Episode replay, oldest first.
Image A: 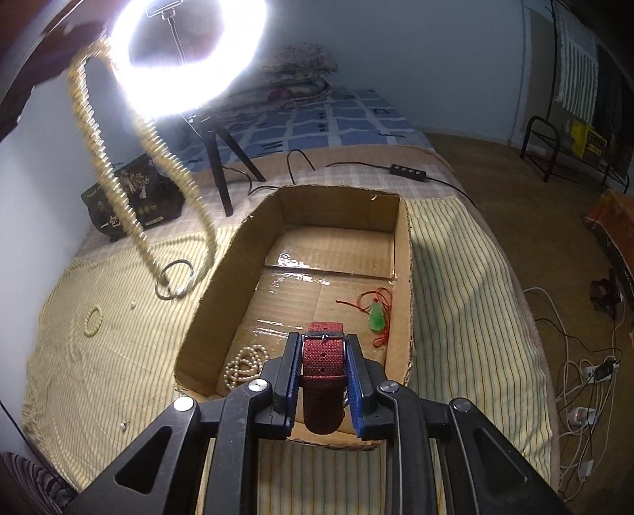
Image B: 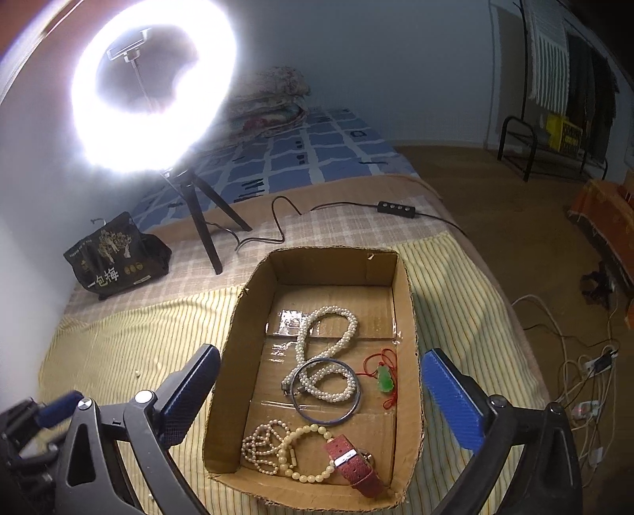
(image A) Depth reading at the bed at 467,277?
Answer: 0.252 m.
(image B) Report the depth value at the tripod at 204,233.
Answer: 0.370 m.
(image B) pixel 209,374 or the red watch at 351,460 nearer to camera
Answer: Pixel 209,374.
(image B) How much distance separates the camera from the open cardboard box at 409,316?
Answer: 0.227 m.
